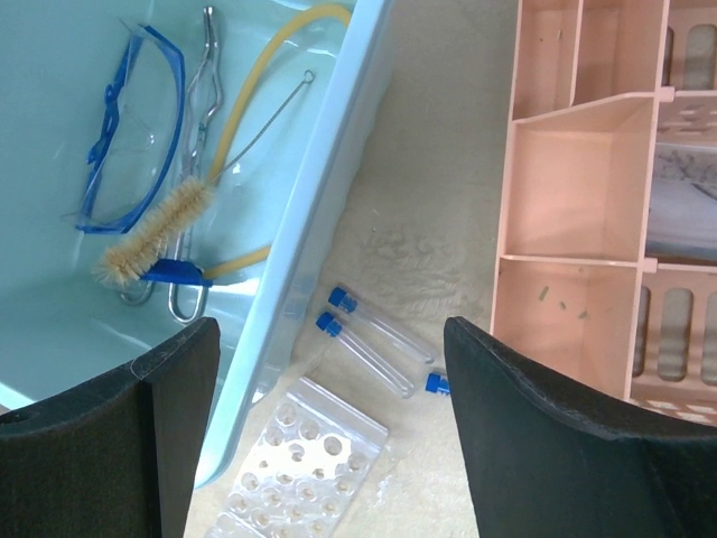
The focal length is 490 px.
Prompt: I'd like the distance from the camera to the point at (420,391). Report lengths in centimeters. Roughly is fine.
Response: It's about 34 centimeters away.

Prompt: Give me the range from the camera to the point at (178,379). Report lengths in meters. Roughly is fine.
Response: Around 0.11 meters.

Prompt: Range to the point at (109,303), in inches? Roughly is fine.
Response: It's roughly 15 inches from the lens.

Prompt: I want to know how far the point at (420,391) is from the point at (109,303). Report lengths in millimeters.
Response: Somewhere around 247 millimeters.

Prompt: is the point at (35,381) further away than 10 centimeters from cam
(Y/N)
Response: Y.

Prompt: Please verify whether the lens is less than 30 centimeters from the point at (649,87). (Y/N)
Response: Y.

